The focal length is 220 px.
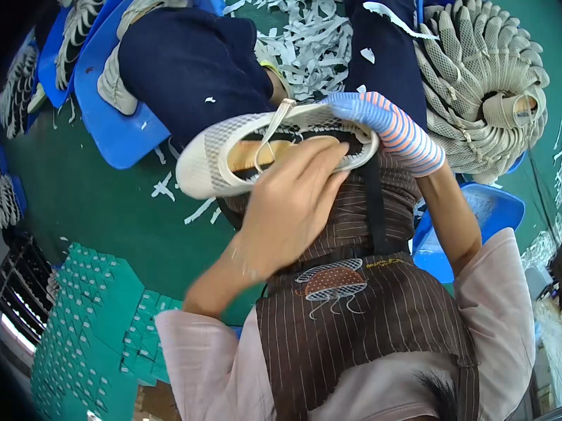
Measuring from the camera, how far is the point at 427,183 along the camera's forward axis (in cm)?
21.5

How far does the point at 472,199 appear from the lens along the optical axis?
0.66 meters

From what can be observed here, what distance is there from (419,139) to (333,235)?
169 mm

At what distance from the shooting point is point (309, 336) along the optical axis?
17.8 centimetres

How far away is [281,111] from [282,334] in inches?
8.68

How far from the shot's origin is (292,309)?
21.1 cm

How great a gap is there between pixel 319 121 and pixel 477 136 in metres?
0.41

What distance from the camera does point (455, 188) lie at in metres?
0.19

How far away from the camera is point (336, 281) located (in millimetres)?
234

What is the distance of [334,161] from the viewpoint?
175 millimetres

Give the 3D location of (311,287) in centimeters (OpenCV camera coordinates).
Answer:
(3.3, 8.8, 23.1)

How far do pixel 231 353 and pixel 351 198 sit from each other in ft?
0.85

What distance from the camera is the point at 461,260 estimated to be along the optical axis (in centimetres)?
24.6

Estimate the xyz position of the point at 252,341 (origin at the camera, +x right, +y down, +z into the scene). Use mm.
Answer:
(-33, 135, 192)

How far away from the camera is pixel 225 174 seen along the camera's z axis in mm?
221

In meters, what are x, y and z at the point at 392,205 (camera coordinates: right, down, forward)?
(0.179, -0.009, 0.314)
